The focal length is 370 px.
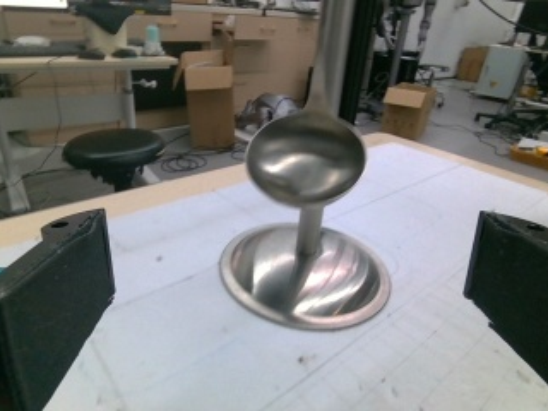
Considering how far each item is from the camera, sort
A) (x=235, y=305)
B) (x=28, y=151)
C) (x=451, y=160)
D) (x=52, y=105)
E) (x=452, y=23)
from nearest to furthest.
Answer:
(x=235, y=305) < (x=451, y=160) < (x=52, y=105) < (x=28, y=151) < (x=452, y=23)

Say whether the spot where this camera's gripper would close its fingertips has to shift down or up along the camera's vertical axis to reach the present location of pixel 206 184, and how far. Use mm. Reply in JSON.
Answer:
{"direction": "up", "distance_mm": 35}

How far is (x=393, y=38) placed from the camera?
145.27 inches

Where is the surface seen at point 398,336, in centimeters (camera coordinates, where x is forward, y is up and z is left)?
(27.4, -9.5, -8.9)

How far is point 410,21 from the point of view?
12.089 feet

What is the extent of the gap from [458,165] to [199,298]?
1.670 feet

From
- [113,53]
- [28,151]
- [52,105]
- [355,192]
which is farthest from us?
[28,151]

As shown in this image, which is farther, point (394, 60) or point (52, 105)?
point (394, 60)

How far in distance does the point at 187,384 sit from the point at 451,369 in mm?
172

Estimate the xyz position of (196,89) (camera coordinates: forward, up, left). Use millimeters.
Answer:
(2216, 697, 472)

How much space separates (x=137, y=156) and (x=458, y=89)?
16.707ft

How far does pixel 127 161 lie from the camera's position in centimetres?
109.8

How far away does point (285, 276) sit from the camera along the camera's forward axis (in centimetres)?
30.7

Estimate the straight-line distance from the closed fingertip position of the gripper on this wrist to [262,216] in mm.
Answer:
298

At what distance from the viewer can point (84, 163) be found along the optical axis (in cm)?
106.7

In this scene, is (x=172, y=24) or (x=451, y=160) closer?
(x=451, y=160)

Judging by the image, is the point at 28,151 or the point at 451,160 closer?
the point at 451,160

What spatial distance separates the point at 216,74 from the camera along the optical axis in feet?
7.07

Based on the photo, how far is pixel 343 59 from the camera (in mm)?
251

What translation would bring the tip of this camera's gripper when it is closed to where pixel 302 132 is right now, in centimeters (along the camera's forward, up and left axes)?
(12.9, 5.5, -1.5)

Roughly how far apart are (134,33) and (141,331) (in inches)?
95.70

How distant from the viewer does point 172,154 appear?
2321 mm

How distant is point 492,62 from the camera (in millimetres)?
4383

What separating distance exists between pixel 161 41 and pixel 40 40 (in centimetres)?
113.4

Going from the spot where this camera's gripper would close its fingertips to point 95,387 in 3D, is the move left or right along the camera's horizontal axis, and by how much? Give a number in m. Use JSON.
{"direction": "left", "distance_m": 0.108}

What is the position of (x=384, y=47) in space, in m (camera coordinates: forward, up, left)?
(3.927, 1.649, -1.142)

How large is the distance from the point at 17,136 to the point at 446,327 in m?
2.67
